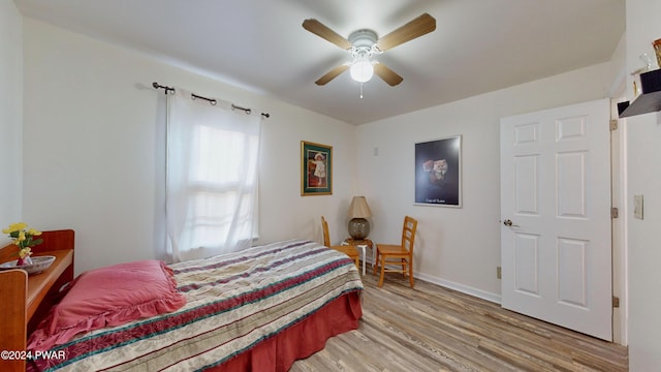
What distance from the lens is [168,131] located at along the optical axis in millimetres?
2102

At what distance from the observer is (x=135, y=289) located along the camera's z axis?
1260 millimetres

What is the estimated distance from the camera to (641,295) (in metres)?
1.08

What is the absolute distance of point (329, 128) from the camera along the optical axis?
12.2ft

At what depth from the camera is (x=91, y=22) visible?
1.61 metres

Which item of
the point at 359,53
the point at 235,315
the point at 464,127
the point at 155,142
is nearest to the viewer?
the point at 235,315

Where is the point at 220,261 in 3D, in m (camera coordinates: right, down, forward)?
(-1.00, 0.69, 2.07)

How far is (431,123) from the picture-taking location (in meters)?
3.21

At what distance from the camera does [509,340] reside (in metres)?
1.97

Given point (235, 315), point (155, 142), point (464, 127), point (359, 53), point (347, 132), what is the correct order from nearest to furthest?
point (235, 315), point (359, 53), point (155, 142), point (464, 127), point (347, 132)

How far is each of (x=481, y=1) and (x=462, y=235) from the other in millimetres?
2455

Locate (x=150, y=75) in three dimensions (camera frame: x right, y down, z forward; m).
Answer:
(-1.63, -1.00, 2.07)

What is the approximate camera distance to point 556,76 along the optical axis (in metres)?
2.29

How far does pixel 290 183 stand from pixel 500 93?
9.12 feet

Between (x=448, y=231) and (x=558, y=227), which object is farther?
(x=448, y=231)

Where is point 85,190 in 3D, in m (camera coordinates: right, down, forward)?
(-1.92, 0.04, 1.79)

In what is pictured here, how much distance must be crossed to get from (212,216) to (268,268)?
35.5 inches

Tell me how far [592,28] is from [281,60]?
2.33 meters

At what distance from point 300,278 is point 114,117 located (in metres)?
2.04

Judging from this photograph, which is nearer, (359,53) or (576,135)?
(359,53)

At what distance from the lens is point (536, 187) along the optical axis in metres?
2.31

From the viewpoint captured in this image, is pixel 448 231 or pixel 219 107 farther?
pixel 448 231

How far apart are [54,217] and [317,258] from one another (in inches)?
80.3
